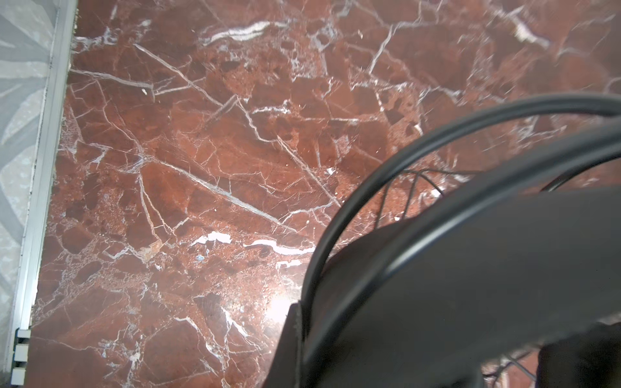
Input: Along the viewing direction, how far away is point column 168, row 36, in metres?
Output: It's roughly 0.308 metres from the lens.
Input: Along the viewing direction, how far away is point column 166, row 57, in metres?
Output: It's roughly 0.307 metres from the lens.
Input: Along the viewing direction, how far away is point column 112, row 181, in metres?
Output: It's roughly 0.297 metres from the lens.
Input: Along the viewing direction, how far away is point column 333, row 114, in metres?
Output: It's roughly 0.329 metres from the lens.
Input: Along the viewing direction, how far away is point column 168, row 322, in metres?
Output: It's roughly 0.301 metres from the lens.
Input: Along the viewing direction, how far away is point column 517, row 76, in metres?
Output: It's roughly 0.363 metres from the lens.
